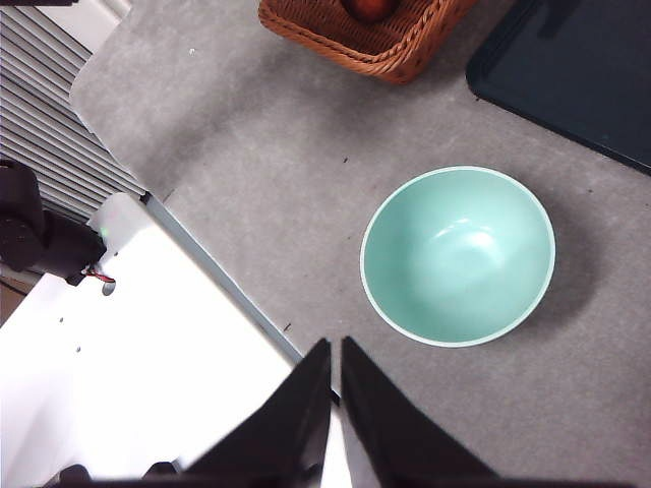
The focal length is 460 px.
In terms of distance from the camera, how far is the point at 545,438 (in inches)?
11.04

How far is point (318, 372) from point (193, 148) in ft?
1.50

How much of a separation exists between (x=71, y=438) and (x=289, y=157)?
344 mm

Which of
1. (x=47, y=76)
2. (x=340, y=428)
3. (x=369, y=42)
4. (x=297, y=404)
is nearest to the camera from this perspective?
(x=297, y=404)

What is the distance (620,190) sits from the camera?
0.31m

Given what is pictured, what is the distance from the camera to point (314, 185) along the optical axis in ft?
1.38

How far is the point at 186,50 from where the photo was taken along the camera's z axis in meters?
0.58

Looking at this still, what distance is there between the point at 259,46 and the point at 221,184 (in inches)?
6.82

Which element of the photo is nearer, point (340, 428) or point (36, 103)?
point (340, 428)

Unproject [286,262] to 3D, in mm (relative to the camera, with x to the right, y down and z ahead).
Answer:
(-42, 18, 406)

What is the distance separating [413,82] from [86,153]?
1269 millimetres

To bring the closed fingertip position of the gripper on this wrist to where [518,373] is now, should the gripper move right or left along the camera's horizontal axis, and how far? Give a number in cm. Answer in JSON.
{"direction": "right", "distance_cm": 11.9}

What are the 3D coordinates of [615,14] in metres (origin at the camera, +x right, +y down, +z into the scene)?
(0.215, -0.174, 0.348)

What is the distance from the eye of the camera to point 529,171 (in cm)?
34.2

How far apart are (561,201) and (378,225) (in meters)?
0.13

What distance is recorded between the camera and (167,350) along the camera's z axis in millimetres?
430

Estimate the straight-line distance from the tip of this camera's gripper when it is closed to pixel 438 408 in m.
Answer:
0.22

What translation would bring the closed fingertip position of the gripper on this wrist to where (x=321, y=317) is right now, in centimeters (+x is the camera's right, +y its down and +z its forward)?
(-1.0, 3.2, 25.0)

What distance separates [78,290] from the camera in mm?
512

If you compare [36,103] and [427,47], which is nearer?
[427,47]

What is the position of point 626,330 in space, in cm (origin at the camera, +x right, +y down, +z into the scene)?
(17.9, 5.4, 28.1)

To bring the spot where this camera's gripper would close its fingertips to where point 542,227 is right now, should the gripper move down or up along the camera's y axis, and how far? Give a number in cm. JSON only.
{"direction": "up", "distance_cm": 3.9}

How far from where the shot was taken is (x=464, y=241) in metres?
0.34

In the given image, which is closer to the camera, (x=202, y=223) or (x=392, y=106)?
(x=392, y=106)

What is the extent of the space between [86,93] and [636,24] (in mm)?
651

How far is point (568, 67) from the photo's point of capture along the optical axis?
35.2 cm

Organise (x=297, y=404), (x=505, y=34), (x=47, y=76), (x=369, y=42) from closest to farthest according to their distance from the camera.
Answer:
(x=297, y=404) < (x=505, y=34) < (x=369, y=42) < (x=47, y=76)
